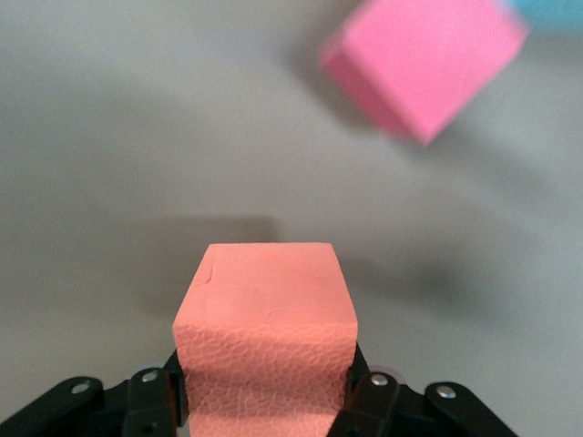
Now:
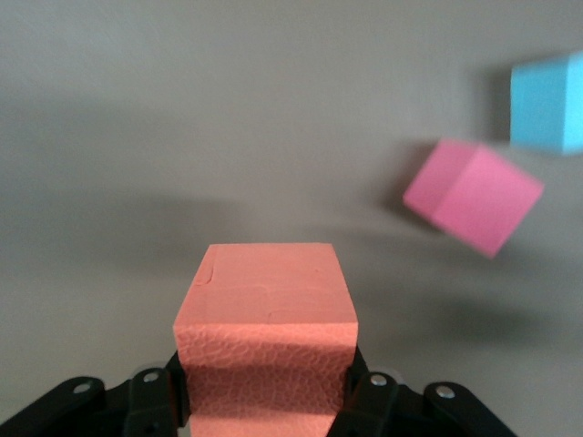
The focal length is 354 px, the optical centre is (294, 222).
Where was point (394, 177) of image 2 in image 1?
[315, 34]
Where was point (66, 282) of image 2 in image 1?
out of view
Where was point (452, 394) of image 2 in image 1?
on the gripper
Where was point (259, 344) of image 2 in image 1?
moved
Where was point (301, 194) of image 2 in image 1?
[169, 19]
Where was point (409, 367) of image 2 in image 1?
hidden
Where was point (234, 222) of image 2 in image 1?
[53, 36]
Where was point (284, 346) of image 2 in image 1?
moved
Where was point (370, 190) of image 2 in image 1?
[276, 45]
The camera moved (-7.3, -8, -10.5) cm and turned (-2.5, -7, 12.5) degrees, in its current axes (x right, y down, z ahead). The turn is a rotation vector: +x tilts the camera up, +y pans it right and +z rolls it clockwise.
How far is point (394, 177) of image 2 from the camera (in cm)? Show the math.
Same point in image 1: (315, 34)
Lens distortion: small
With the camera's turn undone = (315, 34) rotated by (2.5, 7, -12.5) degrees = (315, 7)
Shift in y = 7 - 177 = -170 px
Pixels from centre = 7 - 222 = -215 px
Depth = (focal length * move down - pixels from centre * move ahead) / shift = (354 * (-8) - (-215) * (-10.5)) / (-170) = (-2832 - 2257.5) / (-170) = -5089.5 / (-170) = 29.9 cm
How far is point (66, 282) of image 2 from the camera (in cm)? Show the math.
Same point in image 1: out of view, so can't triangulate
Depth by eye: about 31.2 cm
